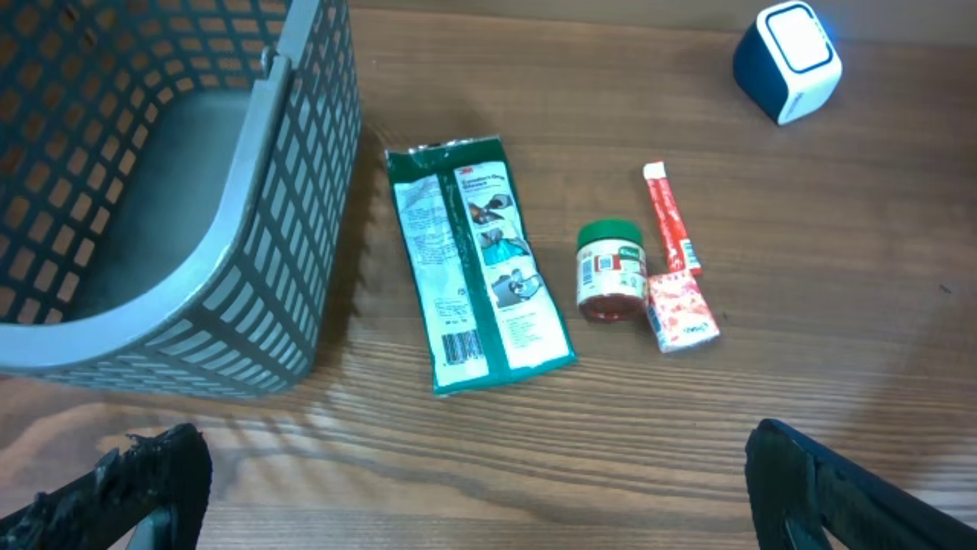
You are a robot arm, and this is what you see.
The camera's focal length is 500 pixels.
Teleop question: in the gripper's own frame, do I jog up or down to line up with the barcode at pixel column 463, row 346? For pointing at the barcode at pixel column 463, row 346, the required vertical shift in gripper coordinates is down.
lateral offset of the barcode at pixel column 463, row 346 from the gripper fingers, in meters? About 0.025m to the left, I think.
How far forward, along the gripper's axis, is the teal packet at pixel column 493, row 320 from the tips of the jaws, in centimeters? The teal packet at pixel column 493, row 320: 34.7cm.
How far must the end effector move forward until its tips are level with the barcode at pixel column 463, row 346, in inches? That'd be 12.8in.
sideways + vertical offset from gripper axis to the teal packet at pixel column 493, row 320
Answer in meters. The gripper should go 0.004m to the right and 0.181m down.
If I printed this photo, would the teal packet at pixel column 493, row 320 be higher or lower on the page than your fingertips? The teal packet at pixel column 493, row 320 is higher in the photo.
